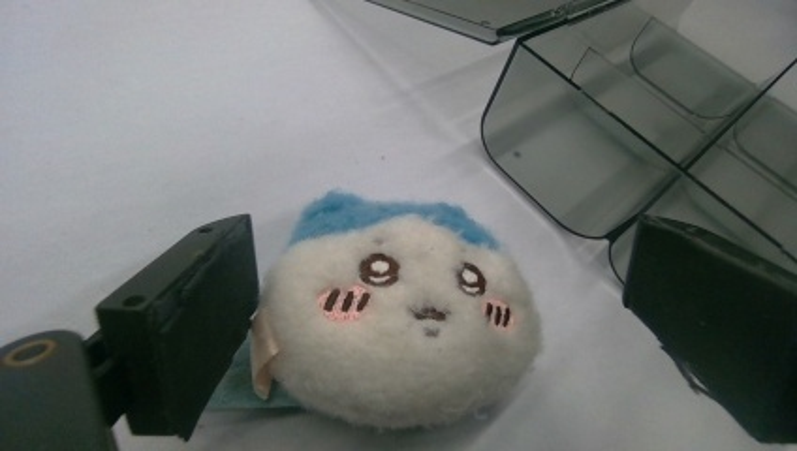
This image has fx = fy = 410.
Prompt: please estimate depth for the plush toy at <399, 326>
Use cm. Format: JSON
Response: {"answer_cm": 8.0}

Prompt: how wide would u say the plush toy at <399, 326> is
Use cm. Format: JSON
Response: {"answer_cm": 6.3}

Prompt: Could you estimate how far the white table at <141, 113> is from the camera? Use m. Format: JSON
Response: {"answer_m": 0.134}

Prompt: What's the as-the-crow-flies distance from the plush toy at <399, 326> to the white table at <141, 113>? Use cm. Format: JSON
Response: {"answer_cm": 11.6}

